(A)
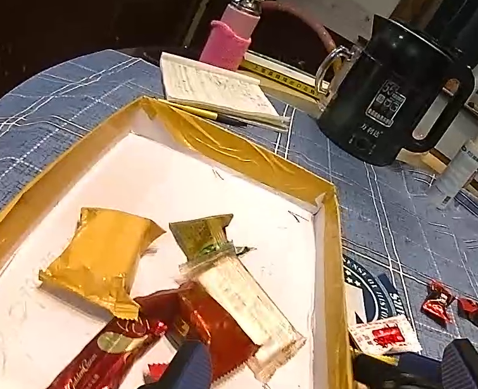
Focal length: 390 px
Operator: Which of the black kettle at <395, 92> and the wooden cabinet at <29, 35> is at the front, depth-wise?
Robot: the black kettle
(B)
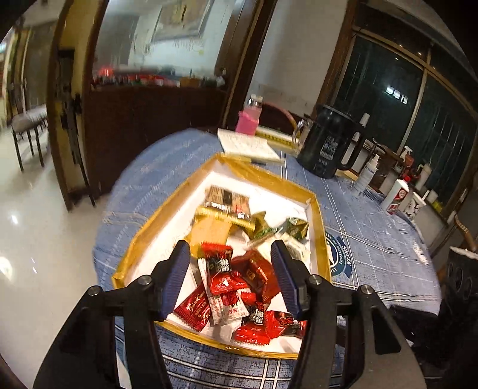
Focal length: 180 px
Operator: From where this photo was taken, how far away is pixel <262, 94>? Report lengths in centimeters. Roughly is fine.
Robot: 180cm
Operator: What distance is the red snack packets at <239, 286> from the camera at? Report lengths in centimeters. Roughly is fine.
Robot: 17cm
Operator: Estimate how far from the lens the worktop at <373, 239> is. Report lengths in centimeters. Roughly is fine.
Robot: 37cm
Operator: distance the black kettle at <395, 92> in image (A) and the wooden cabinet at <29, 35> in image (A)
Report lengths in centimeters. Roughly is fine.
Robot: 117cm
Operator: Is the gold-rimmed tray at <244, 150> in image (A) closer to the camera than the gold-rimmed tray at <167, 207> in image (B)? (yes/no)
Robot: no
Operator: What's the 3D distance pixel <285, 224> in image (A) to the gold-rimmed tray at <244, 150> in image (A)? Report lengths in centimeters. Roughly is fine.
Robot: 9cm
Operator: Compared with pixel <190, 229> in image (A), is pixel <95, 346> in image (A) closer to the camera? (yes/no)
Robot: yes
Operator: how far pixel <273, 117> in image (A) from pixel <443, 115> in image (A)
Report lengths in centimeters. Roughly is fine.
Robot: 32cm
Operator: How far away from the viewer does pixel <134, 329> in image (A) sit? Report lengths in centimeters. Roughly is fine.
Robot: 21cm
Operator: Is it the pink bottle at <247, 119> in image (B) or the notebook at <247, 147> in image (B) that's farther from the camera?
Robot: the pink bottle
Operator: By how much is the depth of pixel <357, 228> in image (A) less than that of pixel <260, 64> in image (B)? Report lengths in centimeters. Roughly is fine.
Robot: 121cm
